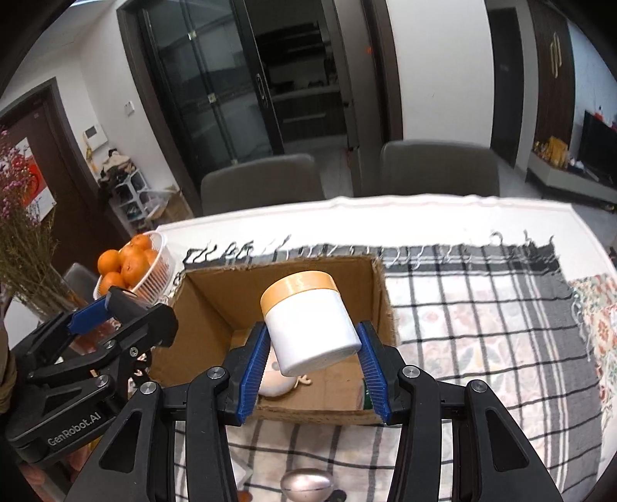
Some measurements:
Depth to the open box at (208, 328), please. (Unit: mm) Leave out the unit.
302
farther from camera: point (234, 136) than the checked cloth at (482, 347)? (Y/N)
Y
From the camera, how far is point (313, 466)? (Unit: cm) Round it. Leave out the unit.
22
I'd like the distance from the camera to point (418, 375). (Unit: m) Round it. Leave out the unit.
0.07
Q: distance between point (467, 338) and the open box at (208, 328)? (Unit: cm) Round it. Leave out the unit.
38
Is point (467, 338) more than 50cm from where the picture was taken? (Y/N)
N
